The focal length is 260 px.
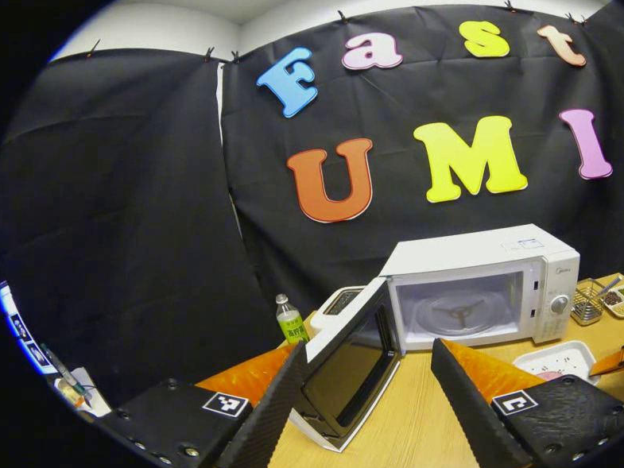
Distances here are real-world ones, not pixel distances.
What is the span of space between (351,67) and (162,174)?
30.37 inches

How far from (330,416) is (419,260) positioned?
37.6 centimetres

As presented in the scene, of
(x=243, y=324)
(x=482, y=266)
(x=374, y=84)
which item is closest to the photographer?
(x=482, y=266)

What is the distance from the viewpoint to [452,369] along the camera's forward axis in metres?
0.094

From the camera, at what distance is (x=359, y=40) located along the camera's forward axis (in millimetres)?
686

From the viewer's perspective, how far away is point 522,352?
33.1 cm

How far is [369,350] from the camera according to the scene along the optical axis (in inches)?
15.55

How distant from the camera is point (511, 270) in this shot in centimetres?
34.2

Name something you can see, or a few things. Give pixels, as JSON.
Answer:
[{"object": "wooden table", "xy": [411, 427]}]

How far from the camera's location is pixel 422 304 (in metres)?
0.597

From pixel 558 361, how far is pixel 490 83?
933mm

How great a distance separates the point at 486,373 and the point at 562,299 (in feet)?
1.384

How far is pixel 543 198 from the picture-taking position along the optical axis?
0.529 meters

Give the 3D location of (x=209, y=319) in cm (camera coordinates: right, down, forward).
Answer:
(-37.8, 32.9, 80.4)

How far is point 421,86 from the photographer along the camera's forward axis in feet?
2.142

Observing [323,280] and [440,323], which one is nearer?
[440,323]

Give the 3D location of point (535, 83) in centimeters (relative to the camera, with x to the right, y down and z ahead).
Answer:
(70.1, -60.7, 45.4)

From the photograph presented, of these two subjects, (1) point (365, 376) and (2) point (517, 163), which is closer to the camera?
(1) point (365, 376)
